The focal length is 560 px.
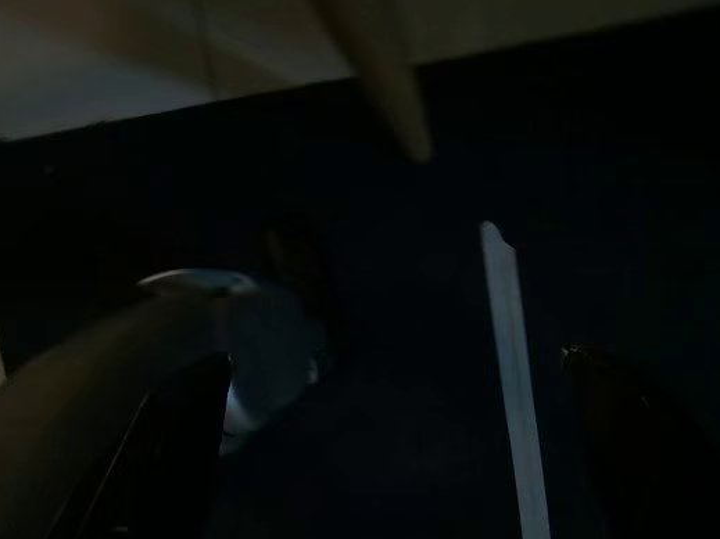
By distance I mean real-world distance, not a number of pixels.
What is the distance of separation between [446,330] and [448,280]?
5.7 centimetres

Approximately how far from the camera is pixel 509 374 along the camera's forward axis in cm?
62.9

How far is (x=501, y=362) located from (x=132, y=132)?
1.638 feet

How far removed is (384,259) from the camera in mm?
619

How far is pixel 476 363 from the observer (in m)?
0.631

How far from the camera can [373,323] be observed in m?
0.630

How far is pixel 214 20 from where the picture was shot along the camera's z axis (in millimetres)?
618

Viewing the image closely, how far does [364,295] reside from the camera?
2.051 feet

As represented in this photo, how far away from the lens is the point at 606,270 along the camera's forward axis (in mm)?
606

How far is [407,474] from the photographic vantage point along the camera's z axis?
65.3 centimetres

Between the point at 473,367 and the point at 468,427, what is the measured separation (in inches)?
2.82

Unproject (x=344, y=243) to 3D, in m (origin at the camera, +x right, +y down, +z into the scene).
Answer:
(-0.017, -0.030, 0.618)

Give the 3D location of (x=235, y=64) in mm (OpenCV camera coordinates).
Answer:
(-140, -231, 618)

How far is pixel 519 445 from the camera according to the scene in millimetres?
640

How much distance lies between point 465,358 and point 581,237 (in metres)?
0.183

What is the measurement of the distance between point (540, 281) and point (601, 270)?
0.066 metres

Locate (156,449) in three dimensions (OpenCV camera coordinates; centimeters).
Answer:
(-2.9, 2.5, 7.7)

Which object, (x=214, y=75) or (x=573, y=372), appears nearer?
(x=573, y=372)

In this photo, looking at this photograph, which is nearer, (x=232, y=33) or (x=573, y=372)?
(x=573, y=372)

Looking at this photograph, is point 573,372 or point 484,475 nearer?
point 573,372

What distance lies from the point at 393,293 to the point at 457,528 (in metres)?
0.295
